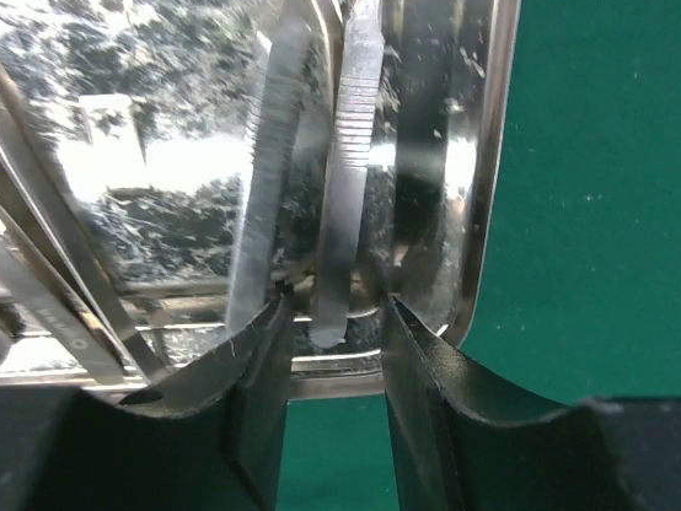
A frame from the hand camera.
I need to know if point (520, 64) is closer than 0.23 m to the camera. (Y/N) Y.
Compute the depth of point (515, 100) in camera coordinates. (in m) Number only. 0.121
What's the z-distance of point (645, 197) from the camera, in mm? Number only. 137
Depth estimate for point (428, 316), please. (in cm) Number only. 15.2
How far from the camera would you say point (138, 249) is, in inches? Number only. 5.3
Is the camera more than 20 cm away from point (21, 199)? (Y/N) N.
